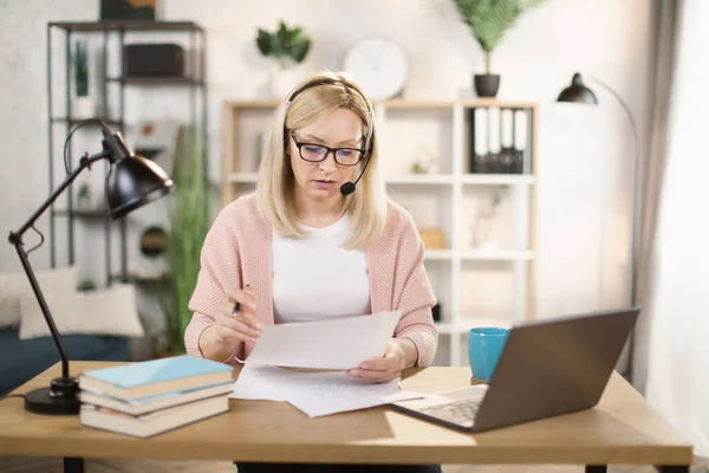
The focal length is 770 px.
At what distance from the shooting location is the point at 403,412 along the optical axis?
1.26 meters

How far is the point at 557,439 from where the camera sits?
3.74 ft

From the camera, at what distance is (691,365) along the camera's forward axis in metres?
3.25

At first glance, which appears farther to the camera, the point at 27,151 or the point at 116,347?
the point at 27,151

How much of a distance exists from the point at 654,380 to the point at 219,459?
9.83 feet

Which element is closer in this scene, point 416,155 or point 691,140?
point 691,140

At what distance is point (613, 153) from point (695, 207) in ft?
3.21

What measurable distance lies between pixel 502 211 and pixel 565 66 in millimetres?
860

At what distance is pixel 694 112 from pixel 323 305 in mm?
2344

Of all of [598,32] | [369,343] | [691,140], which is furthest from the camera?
[598,32]

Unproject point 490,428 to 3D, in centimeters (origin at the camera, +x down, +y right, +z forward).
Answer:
(29, 21, 117)

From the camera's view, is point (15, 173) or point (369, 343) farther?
point (15, 173)

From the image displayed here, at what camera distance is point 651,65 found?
4203 millimetres

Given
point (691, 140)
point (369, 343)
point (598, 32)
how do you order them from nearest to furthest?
point (369, 343), point (691, 140), point (598, 32)

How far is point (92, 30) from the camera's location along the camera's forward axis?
433cm

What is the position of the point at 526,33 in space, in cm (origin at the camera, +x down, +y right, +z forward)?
(-111, 94, 423)

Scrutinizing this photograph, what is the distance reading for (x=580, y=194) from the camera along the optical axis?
4285mm

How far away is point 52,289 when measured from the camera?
151 inches

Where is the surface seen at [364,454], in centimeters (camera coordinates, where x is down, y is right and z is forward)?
(31, 1, 110)

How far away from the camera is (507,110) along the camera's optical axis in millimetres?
3984

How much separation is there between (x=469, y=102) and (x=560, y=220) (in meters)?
0.87

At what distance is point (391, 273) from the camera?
182cm

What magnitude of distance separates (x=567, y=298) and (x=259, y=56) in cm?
220
